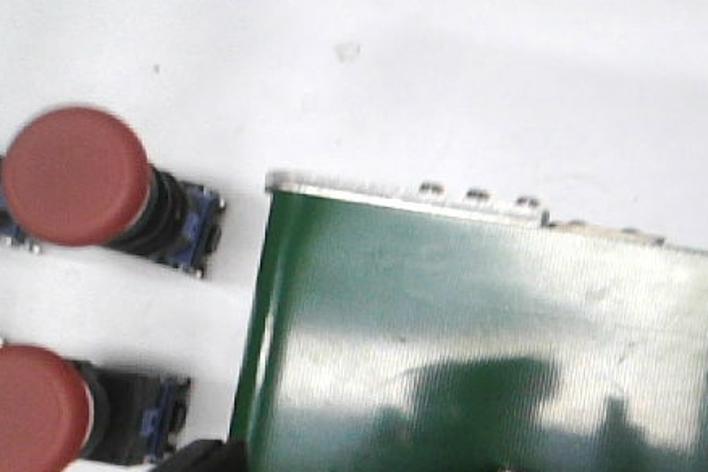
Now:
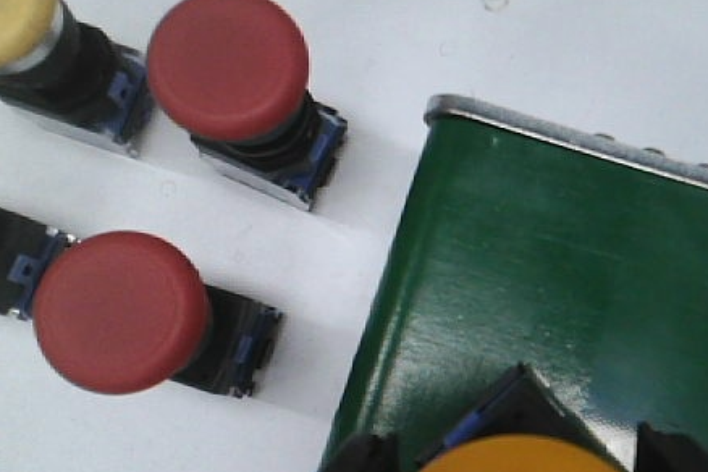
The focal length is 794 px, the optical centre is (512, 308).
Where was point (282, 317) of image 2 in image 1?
[190, 382]
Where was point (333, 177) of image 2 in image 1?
[219, 242]
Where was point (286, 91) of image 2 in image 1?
[130, 194]
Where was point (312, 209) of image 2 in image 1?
[204, 275]
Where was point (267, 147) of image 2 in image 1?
[136, 238]
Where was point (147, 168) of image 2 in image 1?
[51, 262]
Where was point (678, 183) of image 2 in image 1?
[491, 223]
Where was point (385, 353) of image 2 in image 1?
[256, 408]
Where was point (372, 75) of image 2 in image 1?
[242, 141]
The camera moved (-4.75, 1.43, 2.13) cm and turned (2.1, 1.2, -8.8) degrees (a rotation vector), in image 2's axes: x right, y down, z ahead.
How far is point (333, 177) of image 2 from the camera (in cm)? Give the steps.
Same point in image 1: (219, 242)
Lens distortion: small
Corrected for the turn = (219, 242) rotated by (-2.1, -1.2, 8.8) degrees = (212, 225)
Disparity in x = 212 − 333 = -121 px
Pixels from centre = 212 − 512 = -300 px
Depth = (focal length × move right − pixels from centre × move ahead) / disparity = (794 × (-4.75) − (-300) × 2.13) / (-121) = (-3771.5 − (-639)) / (-121) = -3132.5 / (-121) = 25.9 cm
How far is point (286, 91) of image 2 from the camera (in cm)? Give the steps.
Same point in image 1: (130, 194)
Lens distortion: small
Corrected for the turn = (130, 194) rotated by (-2.1, -1.2, 8.8) degrees = (132, 164)
Disparity in x = 132 − 286 = -154 px
Pixels from centre = 132 − 512 = -380 px
Depth = (focal length × move right − pixels from centre × move ahead) / disparity = (794 × (-4.75) − (-380) × 2.13) / (-154) = (-3771.5 − (-809.4)) / (-154) = -2962.1 / (-154) = 19.2 cm
